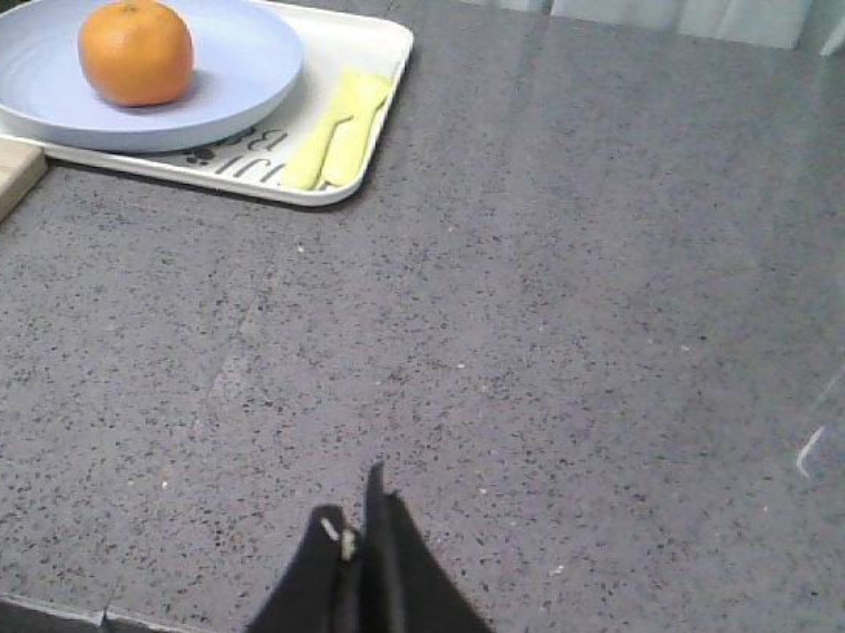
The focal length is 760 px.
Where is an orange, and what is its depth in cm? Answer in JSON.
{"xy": [136, 42], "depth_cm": 49.0}
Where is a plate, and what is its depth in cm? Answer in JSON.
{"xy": [22, 57], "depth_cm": 56.3}
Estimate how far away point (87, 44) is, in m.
0.496
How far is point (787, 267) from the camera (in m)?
0.447
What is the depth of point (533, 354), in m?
0.385
